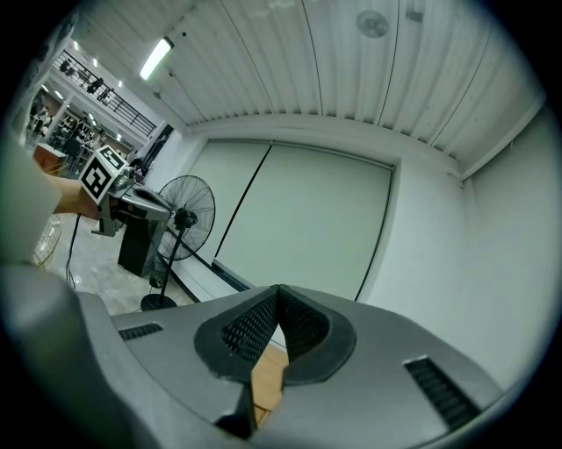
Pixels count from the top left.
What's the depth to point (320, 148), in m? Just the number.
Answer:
1.635
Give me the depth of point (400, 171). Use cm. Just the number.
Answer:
110.3
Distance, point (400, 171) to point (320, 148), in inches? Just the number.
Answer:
41.0
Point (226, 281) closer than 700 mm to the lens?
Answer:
No.
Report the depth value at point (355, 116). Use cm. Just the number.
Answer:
122.3
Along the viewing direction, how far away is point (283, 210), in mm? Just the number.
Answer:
1577
